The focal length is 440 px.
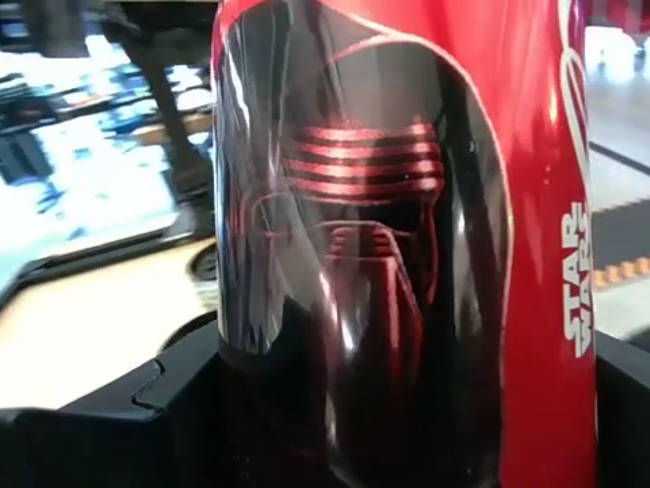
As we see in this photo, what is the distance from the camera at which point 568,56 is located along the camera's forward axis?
0.066 metres

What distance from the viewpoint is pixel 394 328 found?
6.4cm

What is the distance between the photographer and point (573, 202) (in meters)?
0.066

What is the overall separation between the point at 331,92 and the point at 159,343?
2.129ft

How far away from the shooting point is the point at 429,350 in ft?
0.208

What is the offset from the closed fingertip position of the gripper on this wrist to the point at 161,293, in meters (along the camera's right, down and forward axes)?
(-0.297, 0.065, 0.664)

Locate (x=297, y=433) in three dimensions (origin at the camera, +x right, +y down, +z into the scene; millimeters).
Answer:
(-4, 29, 67)

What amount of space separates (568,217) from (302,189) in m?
0.041

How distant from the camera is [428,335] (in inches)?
2.50

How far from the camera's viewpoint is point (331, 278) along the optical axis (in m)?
0.066

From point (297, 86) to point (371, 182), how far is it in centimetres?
1.9

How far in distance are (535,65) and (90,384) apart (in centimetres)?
67.3

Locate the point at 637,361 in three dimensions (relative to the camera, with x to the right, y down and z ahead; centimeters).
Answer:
(5.3, 2.0, 7.0)

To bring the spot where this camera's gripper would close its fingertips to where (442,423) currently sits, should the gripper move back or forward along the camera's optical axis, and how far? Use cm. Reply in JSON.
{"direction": "back", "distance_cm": 4.5}

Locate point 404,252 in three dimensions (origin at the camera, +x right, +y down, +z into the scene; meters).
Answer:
(0.012, 0.001, 0.064)

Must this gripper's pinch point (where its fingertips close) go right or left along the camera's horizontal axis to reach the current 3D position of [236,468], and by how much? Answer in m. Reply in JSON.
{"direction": "left", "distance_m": 0.031}

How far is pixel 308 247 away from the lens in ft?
0.219

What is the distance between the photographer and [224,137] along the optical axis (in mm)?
76

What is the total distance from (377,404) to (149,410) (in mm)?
32

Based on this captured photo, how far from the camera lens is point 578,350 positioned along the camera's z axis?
66mm

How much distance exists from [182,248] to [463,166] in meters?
0.907

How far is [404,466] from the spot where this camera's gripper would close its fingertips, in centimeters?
4.7
